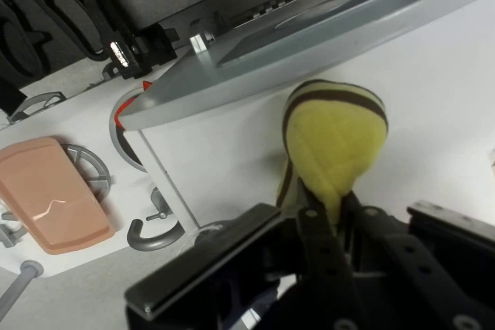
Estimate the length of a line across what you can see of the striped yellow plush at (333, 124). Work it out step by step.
Actual size ≈ 5.2 cm
Opposite edges: (311, 191), (348, 83)
Apparent size = √((348 - 311)² + (191 - 83)²) = 114 px
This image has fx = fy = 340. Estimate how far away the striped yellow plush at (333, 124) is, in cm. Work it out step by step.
Distance = focal length × actual size / apparent size = 340 × 5.2 / 114 = 15.5 cm
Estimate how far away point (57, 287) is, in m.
1.25
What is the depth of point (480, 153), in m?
0.21
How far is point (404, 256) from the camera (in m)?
0.10
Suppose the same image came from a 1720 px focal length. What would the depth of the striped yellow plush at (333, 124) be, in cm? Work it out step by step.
Distance = focal length × actual size / apparent size = 1720 × 5.2 / 114 = 78.5 cm
